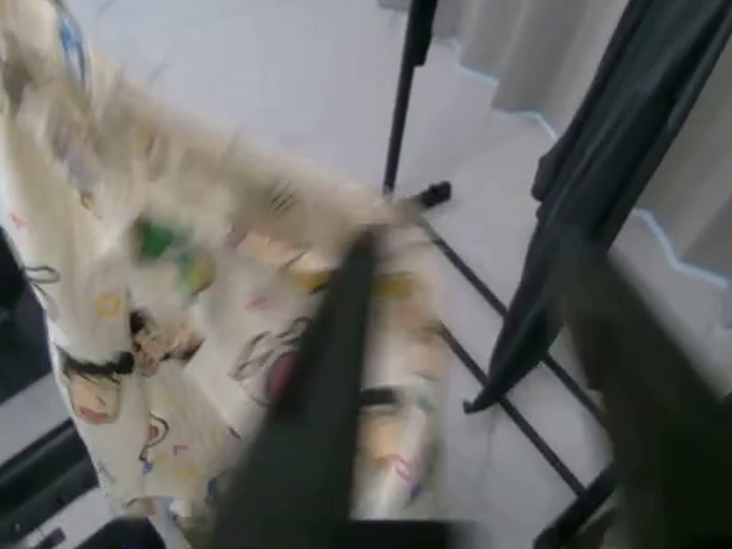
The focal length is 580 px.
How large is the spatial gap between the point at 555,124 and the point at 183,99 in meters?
0.969

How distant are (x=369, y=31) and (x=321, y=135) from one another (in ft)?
1.516

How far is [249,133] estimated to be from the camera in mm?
1448

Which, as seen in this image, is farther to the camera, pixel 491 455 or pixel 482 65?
pixel 482 65

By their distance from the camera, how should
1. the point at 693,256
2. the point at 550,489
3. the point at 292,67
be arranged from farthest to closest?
1. the point at 292,67
2. the point at 693,256
3. the point at 550,489

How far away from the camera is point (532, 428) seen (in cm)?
109.4

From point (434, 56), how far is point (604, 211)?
126.5 cm

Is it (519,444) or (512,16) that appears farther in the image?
(512,16)

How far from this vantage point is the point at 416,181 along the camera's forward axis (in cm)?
141.3

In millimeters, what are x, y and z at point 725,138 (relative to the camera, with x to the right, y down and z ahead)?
(755, -286, 1139)

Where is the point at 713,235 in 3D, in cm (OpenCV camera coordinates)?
(78.8, -8.9, 124.1)

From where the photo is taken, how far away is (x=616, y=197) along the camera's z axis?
1.755 feet

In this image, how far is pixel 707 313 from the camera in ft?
4.140

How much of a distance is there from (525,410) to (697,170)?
0.672 m

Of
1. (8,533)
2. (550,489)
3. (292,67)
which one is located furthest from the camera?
(292,67)

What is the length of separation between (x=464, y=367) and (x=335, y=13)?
1.173m

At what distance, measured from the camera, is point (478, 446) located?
42.14 inches

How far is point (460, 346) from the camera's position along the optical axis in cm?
117.7

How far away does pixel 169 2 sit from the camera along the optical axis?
168.5cm

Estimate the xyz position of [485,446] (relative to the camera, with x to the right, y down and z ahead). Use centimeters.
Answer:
(22.4, 32.0, 107.1)

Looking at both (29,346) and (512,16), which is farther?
(512,16)

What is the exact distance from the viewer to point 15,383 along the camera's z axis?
21.34 inches

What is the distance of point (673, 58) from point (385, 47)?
1.353 meters
